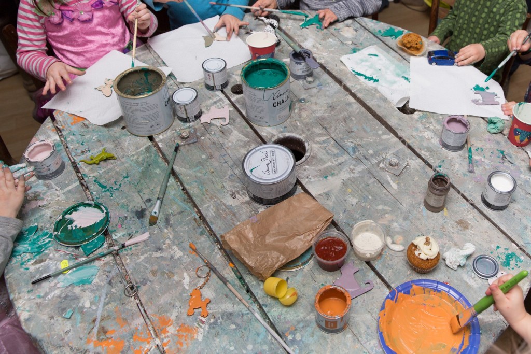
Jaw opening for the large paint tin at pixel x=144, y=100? 0.093 m.
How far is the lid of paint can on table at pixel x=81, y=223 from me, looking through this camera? 0.995 m.
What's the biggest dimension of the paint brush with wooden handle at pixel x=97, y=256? 0.202 m.
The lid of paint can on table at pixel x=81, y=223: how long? 0.100 m.
